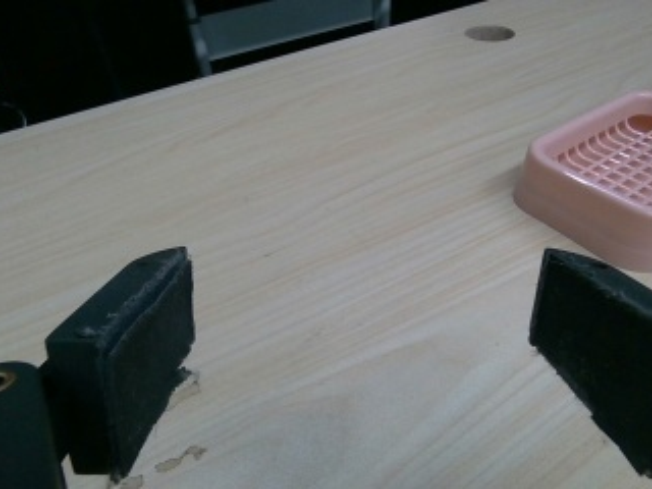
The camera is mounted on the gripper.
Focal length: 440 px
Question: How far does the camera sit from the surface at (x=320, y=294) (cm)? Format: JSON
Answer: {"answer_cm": 22.1}

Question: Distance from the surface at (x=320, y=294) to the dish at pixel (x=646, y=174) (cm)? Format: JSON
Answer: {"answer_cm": 19.9}

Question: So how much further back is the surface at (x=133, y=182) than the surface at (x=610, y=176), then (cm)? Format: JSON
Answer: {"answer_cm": 5.6}

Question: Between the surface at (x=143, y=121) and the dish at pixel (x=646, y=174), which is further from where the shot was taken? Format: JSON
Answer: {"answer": "surface at (x=143, y=121)"}

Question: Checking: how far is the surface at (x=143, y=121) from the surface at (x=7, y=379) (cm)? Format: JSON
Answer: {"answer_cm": 34.6}

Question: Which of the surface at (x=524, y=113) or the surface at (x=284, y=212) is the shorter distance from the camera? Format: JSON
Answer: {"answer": "surface at (x=284, y=212)"}

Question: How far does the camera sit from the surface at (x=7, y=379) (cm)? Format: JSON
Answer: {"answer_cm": 6.1}

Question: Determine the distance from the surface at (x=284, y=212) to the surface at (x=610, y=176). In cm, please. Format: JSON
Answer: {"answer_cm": 18.7}

